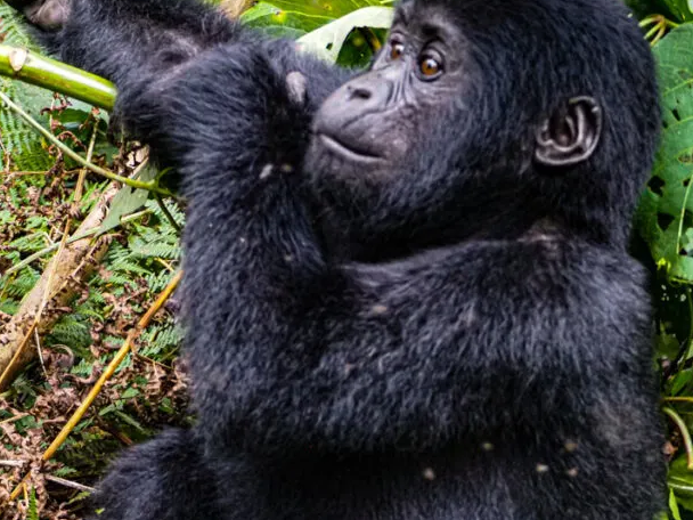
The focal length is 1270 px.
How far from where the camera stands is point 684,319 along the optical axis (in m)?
3.17

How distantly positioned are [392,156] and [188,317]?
56 centimetres

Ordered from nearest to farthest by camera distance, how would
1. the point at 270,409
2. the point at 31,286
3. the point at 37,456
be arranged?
the point at 270,409 < the point at 37,456 < the point at 31,286

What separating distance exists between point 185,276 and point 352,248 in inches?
14.9

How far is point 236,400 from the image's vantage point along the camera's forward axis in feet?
8.55

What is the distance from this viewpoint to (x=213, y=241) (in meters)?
2.69

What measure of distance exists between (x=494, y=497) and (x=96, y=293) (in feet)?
4.99

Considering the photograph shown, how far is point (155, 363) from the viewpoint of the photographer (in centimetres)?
349

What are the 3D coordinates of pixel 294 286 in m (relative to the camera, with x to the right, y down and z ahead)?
(-0.11, 0.06, 2.62)

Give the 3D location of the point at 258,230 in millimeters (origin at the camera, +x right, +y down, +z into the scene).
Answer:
(-184, -60, 2669)

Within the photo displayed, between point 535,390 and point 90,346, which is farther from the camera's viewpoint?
point 90,346

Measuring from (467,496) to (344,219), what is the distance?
2.15ft

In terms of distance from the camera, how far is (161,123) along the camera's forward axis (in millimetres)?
2923

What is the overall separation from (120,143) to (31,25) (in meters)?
0.37

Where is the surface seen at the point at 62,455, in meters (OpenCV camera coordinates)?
(-0.79, 0.54, 3.54)

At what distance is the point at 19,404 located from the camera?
3712 mm

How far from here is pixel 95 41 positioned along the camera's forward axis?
306 centimetres

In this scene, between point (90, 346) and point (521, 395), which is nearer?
point (521, 395)

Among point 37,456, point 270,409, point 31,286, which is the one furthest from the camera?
point 31,286

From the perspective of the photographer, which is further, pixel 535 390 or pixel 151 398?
pixel 151 398

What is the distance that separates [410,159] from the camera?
2739 millimetres

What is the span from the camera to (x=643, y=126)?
2.75 metres

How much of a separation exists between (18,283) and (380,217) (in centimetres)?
153
